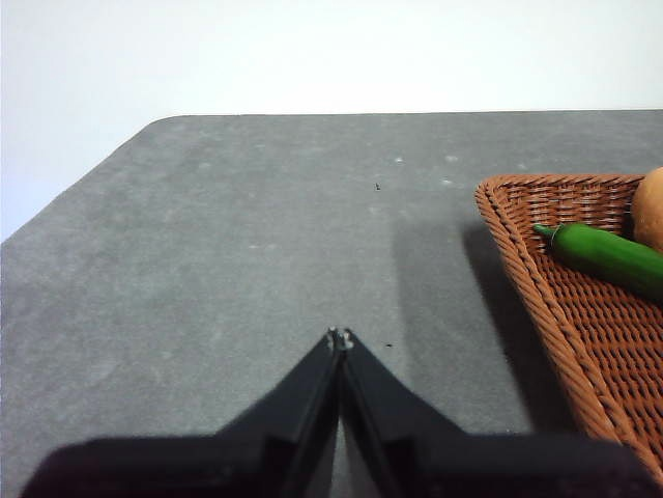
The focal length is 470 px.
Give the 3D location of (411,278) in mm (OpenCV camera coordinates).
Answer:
(55, 22, 360)

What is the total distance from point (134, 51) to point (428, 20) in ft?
1.397

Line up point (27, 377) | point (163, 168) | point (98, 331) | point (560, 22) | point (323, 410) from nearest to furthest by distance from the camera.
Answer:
1. point (323, 410)
2. point (27, 377)
3. point (98, 331)
4. point (163, 168)
5. point (560, 22)

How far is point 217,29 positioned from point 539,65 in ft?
1.530

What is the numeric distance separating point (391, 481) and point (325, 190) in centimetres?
43.9

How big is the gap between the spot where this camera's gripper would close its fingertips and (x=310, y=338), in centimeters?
17.8

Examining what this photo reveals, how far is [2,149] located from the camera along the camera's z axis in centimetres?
76.1

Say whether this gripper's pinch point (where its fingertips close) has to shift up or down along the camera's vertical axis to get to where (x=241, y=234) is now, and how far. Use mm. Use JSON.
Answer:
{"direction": "up", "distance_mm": 40}

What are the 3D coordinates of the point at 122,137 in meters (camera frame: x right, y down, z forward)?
(-0.345, -0.179, 0.753)

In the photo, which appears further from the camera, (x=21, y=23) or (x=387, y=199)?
(x=21, y=23)

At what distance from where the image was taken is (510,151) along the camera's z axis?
57.7 centimetres

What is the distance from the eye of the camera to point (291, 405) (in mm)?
88

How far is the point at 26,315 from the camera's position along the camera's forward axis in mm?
331

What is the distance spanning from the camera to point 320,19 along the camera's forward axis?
0.662 metres

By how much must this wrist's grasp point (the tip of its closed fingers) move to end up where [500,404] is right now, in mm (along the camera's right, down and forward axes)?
(89, 58, 127)

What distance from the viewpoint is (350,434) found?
10.6 centimetres

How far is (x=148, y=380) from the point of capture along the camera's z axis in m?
0.279

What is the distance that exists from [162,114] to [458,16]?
0.461 meters

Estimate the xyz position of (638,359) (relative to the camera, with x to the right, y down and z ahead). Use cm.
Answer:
(17.2, 6.3, 27.2)

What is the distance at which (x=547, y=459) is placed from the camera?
53 millimetres

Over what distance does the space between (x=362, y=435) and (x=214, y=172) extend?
0.491 meters

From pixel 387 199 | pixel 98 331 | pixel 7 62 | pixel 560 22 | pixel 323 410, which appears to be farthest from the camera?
pixel 7 62

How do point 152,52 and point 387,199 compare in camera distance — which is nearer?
point 387,199

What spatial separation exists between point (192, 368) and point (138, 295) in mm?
94

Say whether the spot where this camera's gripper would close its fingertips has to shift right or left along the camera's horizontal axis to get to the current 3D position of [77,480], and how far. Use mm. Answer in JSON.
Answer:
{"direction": "left", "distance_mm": 28}

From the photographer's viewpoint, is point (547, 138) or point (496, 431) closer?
point (496, 431)

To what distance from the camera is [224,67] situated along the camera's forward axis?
27.45 inches
